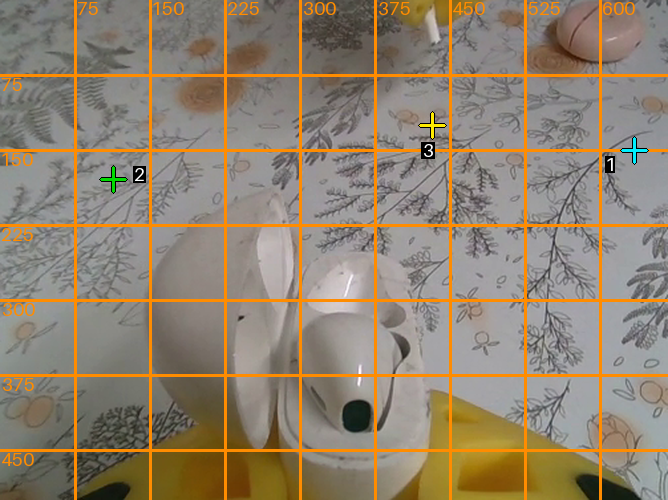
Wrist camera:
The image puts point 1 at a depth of 268 mm.
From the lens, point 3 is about 295 mm away.
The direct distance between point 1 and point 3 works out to 108 mm.
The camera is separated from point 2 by 292 mm.
